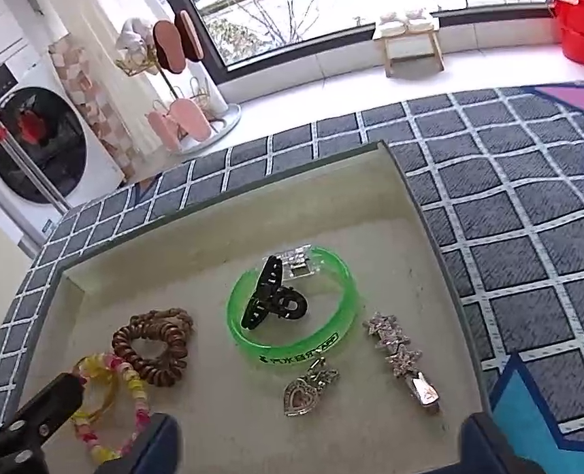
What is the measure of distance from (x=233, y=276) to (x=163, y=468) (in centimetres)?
19.0

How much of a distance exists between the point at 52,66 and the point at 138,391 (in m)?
1.815

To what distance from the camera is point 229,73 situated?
6.433 feet

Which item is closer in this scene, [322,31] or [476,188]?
[476,188]

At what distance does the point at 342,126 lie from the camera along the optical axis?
1.212ft

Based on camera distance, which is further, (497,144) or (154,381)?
(497,144)

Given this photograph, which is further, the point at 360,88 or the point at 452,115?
the point at 360,88

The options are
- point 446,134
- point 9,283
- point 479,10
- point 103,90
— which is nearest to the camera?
point 446,134

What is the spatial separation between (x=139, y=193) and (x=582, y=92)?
0.454m

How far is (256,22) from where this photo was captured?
71.87 inches

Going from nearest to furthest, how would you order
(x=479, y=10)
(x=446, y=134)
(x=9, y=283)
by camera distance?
(x=446, y=134) < (x=9, y=283) < (x=479, y=10)

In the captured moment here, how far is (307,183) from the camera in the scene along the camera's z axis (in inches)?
11.24

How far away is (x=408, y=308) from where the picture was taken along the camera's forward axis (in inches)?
8.32

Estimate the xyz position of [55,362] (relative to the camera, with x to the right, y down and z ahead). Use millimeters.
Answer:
(-191, 91, 286)

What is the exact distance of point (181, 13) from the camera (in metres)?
1.543

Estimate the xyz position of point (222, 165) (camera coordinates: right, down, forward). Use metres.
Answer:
(-0.067, -0.070, 0.398)

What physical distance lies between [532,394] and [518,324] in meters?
0.039

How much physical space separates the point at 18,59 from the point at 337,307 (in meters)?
1.761

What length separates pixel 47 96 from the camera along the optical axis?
1473 millimetres

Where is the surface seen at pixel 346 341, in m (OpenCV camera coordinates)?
(0.028, 0.053, 0.209)

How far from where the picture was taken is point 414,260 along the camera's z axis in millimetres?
233

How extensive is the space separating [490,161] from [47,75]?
1.808 metres

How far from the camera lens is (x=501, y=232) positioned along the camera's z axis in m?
0.226
